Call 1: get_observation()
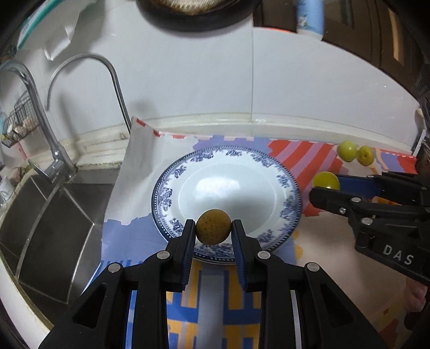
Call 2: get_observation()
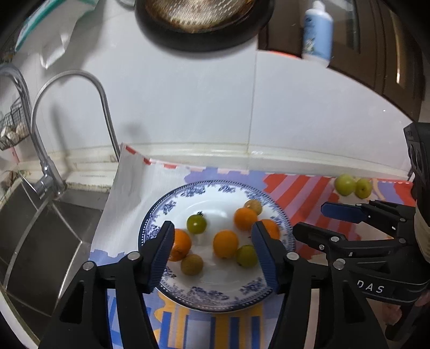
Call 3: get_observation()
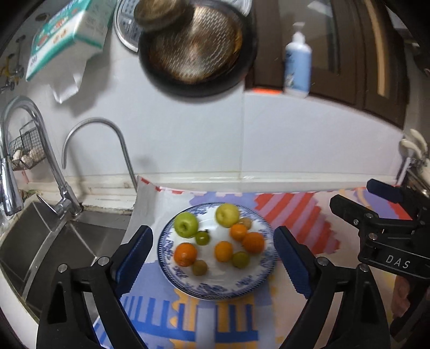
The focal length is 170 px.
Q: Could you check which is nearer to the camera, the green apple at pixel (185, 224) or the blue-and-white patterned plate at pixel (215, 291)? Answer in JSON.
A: {"value": "blue-and-white patterned plate"}
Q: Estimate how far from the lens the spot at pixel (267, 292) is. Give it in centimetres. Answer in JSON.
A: {"value_cm": 20.7}
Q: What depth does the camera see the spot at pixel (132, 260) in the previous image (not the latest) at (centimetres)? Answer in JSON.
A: {"value_cm": 7.0}
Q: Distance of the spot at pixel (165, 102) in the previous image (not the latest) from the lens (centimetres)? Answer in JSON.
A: {"value_cm": 26.8}
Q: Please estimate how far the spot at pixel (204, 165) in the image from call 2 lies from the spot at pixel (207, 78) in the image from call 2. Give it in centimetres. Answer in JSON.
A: {"value_cm": 16.7}
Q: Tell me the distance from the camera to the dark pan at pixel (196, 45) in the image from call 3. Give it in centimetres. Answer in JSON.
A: {"value_cm": 20.4}
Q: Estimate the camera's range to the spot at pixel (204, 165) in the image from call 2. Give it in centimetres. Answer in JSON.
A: {"value_cm": 33.1}
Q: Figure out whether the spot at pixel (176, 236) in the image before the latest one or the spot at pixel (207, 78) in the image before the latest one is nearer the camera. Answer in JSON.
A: {"value": "spot at pixel (176, 236) in the image before the latest one"}
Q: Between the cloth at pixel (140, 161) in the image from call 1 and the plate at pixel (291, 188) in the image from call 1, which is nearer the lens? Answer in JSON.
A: {"value": "plate"}
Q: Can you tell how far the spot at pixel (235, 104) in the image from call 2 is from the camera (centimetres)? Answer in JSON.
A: {"value_cm": 26.6}
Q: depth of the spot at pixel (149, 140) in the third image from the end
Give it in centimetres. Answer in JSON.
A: {"value_cm": 29.3}
